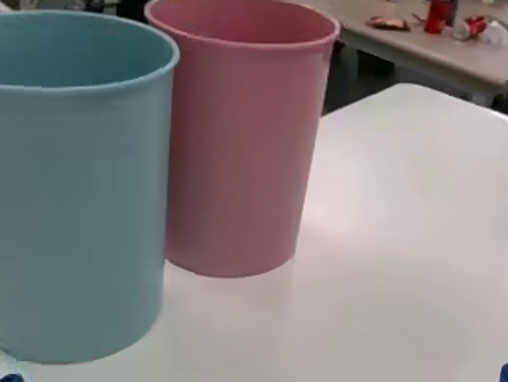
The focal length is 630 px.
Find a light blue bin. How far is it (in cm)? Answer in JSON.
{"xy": [56, 160], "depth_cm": 37.8}
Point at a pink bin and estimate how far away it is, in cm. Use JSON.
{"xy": [248, 96], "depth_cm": 48.4}
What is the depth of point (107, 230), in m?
0.42
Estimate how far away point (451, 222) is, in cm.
71.1
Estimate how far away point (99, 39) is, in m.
0.49
